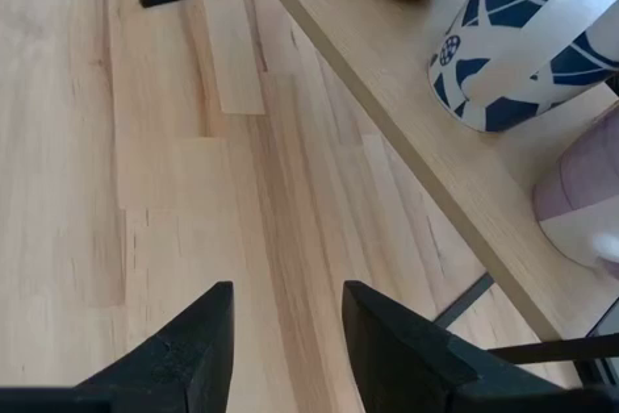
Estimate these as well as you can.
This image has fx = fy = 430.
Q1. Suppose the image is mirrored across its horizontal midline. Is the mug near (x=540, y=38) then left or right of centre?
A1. right

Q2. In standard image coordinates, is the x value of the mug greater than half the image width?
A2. yes

